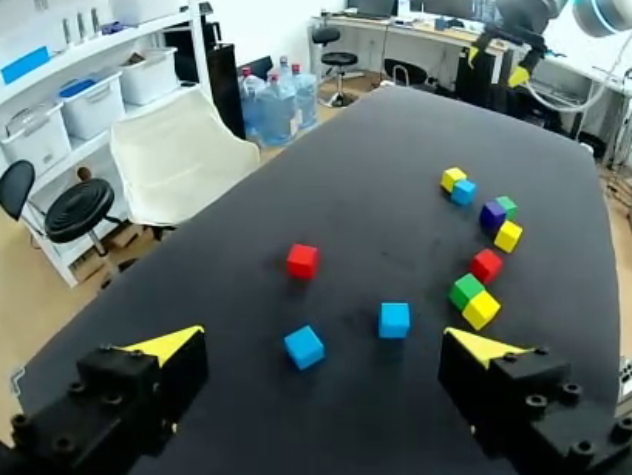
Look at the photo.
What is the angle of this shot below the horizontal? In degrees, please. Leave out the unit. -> 45
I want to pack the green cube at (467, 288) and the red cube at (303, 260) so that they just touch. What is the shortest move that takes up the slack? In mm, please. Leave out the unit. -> 168
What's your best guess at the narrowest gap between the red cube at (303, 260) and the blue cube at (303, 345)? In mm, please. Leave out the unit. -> 86
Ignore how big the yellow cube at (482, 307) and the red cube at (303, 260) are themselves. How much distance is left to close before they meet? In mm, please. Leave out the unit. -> 191
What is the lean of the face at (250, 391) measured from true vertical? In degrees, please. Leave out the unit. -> 90
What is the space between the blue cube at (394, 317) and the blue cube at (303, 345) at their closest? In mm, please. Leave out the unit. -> 63
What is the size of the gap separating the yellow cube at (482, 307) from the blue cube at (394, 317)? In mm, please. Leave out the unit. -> 74
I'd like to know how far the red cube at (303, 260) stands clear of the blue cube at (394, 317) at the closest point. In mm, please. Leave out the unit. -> 100
